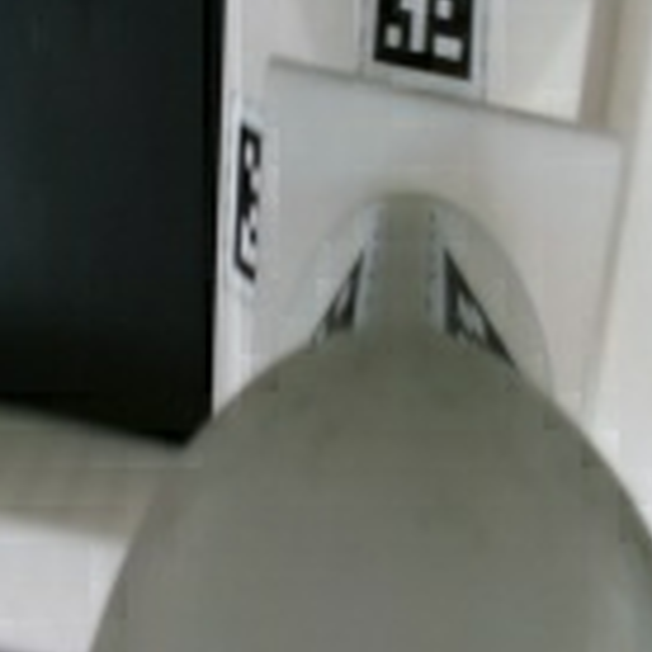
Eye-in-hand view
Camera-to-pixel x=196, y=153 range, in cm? 18.4 cm.
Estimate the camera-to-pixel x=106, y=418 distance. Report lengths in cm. 20.0 cm.
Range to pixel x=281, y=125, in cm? 11.8 cm.
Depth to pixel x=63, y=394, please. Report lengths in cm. 19.9 cm.
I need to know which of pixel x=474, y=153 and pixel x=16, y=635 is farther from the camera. Pixel x=16, y=635.
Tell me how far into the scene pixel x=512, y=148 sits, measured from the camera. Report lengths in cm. 11.6 cm.
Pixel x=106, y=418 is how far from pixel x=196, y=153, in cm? 4.9 cm.
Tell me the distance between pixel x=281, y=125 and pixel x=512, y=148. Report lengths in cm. 3.6 cm.
